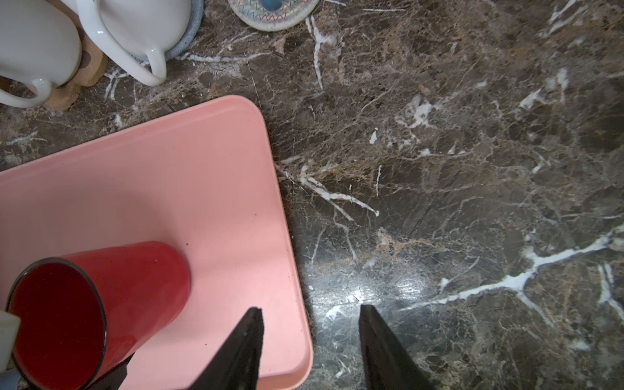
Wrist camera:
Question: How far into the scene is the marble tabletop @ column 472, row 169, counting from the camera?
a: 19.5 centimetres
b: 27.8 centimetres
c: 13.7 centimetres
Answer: a

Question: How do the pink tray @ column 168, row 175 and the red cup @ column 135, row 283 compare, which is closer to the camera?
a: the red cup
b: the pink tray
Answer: a

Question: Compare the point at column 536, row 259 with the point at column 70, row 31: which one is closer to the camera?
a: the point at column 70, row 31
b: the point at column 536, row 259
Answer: b

